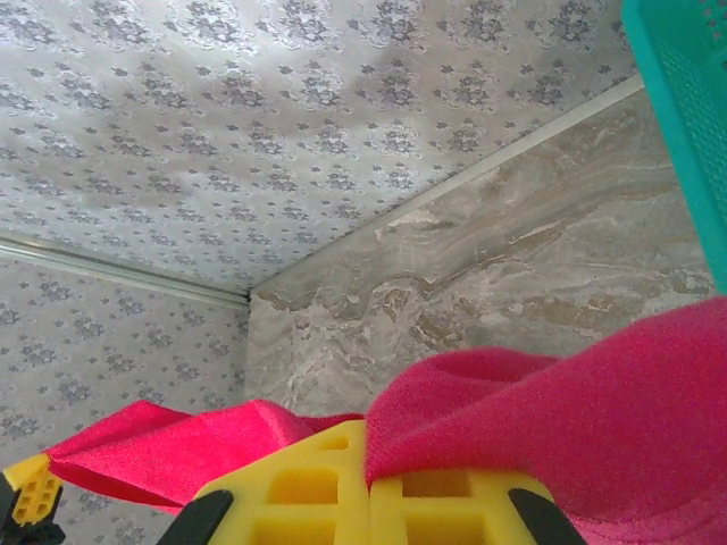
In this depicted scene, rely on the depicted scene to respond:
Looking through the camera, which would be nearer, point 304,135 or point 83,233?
point 304,135

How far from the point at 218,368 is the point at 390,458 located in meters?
0.965

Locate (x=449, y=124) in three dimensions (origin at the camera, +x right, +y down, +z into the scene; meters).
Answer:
(0.105, -0.185, 0.551)

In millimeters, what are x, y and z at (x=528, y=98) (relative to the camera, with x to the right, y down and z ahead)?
(191, -205, 516)

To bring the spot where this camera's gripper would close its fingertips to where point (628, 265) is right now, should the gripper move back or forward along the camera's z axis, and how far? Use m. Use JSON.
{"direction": "forward", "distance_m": 0.334}

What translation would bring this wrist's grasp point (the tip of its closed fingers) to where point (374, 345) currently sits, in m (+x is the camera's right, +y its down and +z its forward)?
(0.013, 0.073, 0.567)

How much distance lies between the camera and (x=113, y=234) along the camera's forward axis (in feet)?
2.543

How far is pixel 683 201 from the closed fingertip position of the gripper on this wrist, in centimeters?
44.0

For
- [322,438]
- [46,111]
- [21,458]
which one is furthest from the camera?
[21,458]

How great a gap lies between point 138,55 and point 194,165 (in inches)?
7.04

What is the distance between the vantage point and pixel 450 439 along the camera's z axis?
7.3 cm

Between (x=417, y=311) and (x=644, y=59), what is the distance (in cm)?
37.6

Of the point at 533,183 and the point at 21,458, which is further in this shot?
the point at 21,458

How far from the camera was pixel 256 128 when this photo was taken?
549 millimetres

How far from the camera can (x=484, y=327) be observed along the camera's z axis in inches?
20.84

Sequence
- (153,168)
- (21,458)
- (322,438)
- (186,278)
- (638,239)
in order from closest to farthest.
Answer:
(322,438)
(638,239)
(153,168)
(21,458)
(186,278)

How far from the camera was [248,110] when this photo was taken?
0.520 meters

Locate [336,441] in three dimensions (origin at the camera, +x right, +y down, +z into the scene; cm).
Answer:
(-0.5, 3.1, 8.1)

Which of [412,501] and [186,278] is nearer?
[412,501]

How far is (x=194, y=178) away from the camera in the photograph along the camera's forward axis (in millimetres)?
638

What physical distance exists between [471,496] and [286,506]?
1.03 inches

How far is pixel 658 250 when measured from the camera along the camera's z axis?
411mm

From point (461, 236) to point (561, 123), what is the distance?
180mm

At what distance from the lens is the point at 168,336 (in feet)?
2.990

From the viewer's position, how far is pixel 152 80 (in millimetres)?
473

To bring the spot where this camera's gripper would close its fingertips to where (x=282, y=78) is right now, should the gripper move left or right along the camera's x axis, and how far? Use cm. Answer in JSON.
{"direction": "left", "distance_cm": 9.1}

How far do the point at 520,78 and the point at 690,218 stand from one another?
0.225m
